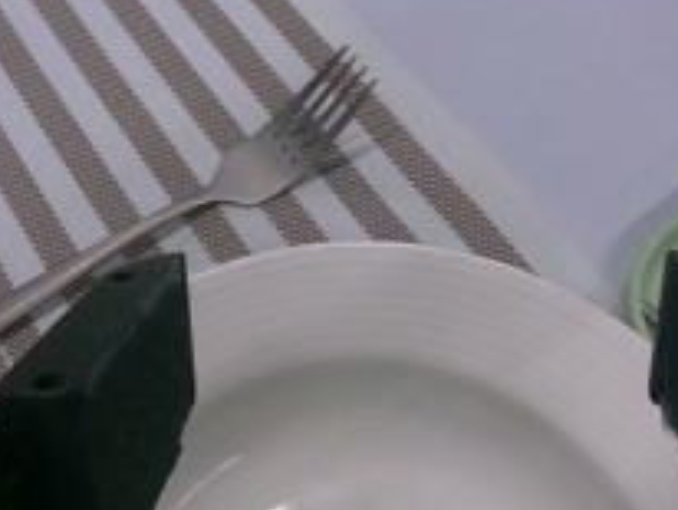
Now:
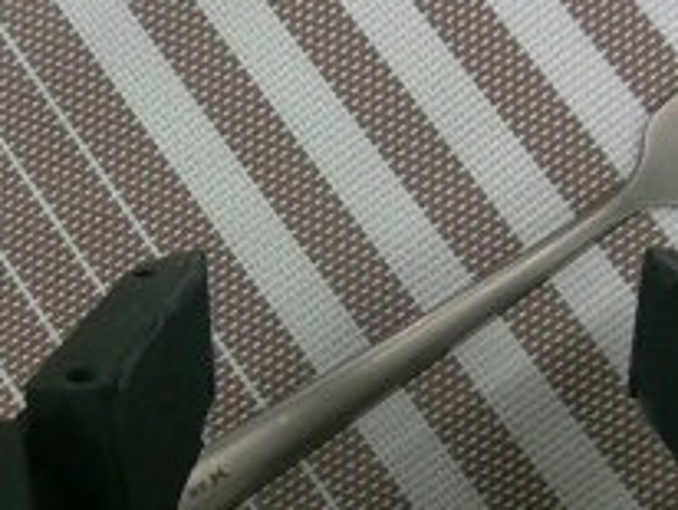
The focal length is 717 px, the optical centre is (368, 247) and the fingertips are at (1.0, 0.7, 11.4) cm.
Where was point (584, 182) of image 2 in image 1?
[179, 185]
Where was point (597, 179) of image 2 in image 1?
[186, 184]
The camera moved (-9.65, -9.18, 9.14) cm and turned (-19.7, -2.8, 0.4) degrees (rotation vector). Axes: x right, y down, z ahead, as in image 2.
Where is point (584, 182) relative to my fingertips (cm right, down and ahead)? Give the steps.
Same point in image 1: (179, 185)
Lens distortion: small
Without the rotation = (179, 185) rotated by (19.7, 2.8, -0.4) degrees = (199, -78)
Parallax in x = 199 - 584 = -385 px
Pixels from centre = 199 - 368 = -169 px
Depth = (focal length * move right - pixels from centre * move ahead) / parallax = (717 * (-9.65) - (-169) * 9.14) / (-385) = (-6919.05 - (-1544.66)) / (-385) = -5374.39 / (-385) = 14.0 cm
Right of the camera = (x - centre x) * depth / focal length = (584 - 368) * 14.0 / 717 = 4.2 cm
Down from the camera = (y - centre y) * depth / focal length = (182 - 247) * 14.0 / 717 = -1.3 cm
Offset = (right, down, depth) - fingertips = (4.2, -1.3, 14.0) - (1.0, 0.7, 11.4) = (3.2, -2.0, 2.6) cm
Between the fingers? no
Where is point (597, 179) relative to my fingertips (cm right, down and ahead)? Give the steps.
Same point in image 1: (186, 184)
Lens distortion: small
Without the rotation = (186, 184) rotated by (19.7, 2.8, -0.4) degrees = (206, -79)
Parallax in x = 206 - 597 = -391 px
Pixels from centre = 206 - 368 = -162 px
Depth = (focal length * move right - pixels from centre * move ahead) / parallax = (717 * (-9.65) - (-162) * 9.14) / (-391) = (-6919.05 - (-1480.68)) / (-391) = -5438.37 / (-391) = 13.9 cm
Right of the camera = (x - centre x) * depth / focal length = (597 - 368) * 13.9 / 717 = 4.4 cm
Down from the camera = (y - centre y) * depth / focal length = (179 - 247) * 13.9 / 717 = -1.3 cm
Offset = (right, down, depth) - fingertips = (4.4, -1.3, 13.9) - (1.0, 0.7, 11.4) = (3.4, -2.0, 2.5) cm
Between the fingers? no
